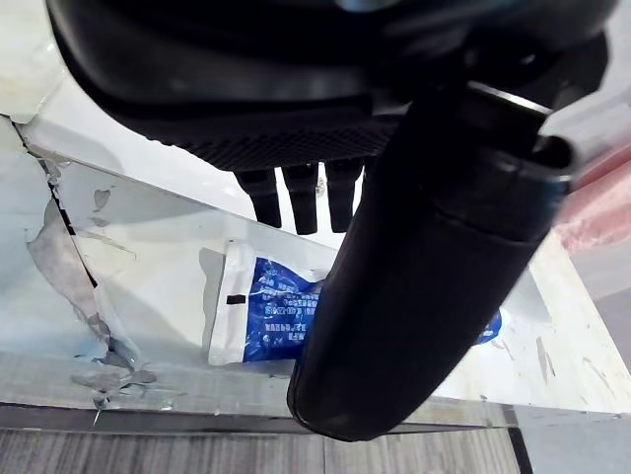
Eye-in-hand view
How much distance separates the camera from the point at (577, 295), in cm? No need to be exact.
47 cm
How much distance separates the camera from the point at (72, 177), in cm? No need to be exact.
12 cm
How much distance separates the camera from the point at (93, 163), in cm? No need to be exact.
13 cm
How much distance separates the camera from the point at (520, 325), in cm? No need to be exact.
30 cm
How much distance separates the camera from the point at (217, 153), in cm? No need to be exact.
7 cm
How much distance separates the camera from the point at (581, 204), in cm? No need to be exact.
68 cm
